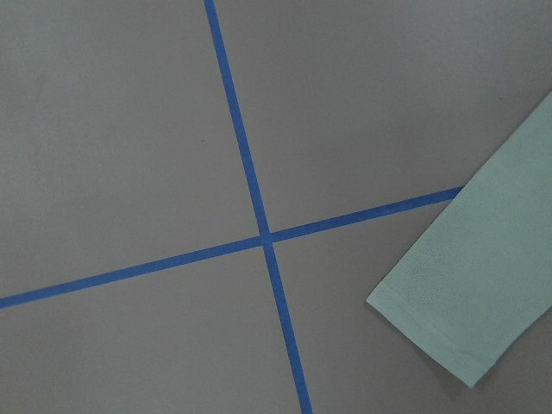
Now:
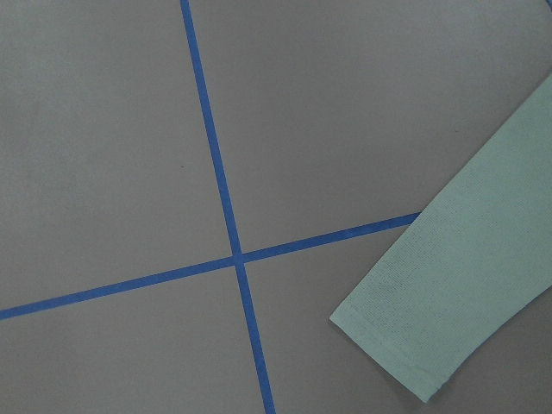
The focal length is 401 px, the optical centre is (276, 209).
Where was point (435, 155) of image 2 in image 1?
[479, 124]
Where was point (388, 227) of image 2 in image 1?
[428, 202]
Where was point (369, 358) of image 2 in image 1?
[409, 342]
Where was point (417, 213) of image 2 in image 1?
[460, 188]
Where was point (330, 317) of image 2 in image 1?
[367, 299]
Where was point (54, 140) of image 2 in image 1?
[62, 112]
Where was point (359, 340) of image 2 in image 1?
[398, 323]
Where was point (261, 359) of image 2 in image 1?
[293, 345]
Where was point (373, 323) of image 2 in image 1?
[414, 305]
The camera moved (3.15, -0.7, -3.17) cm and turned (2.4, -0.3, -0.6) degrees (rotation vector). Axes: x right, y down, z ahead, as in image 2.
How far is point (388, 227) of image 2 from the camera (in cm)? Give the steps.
In image 1: (428, 202)
Lens distortion: small
Corrected for the turn = (428, 202) rotated by (-2.4, 0.3, 0.6) degrees = (430, 220)
Shift in x = 430 - 388 = 42 px
Pixels from centre = 430 - 276 = 154 px
Depth = (focal length * move right - pixels from centre * move ahead) / shift = (401 * 3.15 - 154 * (-3.17)) / 42 = (1263.15 - (-488.18)) / 42 = 1751.33 / 42 = 41.7 cm
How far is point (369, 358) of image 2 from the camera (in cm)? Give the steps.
In image 1: (409, 342)
Lens distortion: small
Corrected for the turn = (409, 342) rotated by (-2.4, 0.3, 0.6) degrees = (412, 363)
Shift in x = 412 - 369 = 43 px
Pixels from centre = 412 - 276 = 136 px
Depth = (focal length * move right - pixels from centre * move ahead) / shift = (401 * 3.15 - 136 * (-3.17)) / 43 = (1263.15 - (-431.12)) / 43 = 1694.27 / 43 = 39.4 cm
